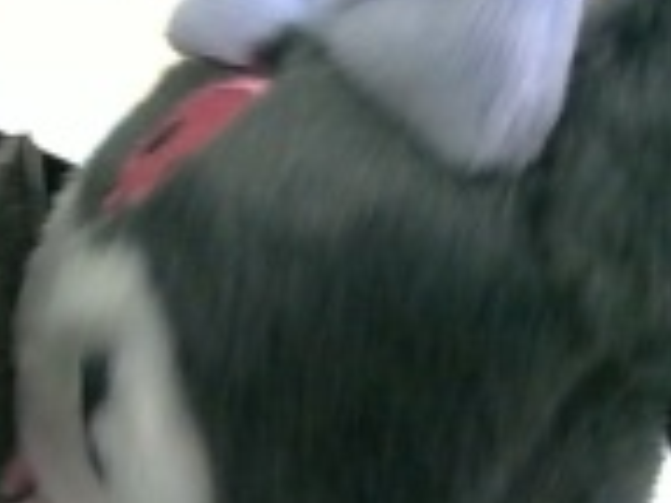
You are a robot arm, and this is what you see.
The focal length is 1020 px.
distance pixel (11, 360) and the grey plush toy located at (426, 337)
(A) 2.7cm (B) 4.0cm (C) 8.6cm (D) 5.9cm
(B)
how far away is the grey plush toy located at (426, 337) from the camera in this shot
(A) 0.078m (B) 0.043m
(A)
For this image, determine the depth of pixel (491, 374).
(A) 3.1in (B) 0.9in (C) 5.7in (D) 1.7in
(A)
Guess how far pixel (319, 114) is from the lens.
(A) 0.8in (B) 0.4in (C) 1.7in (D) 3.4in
(D)
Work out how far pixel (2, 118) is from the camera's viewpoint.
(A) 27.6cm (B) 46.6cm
(A)
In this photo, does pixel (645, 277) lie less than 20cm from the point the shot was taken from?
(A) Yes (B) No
(A)
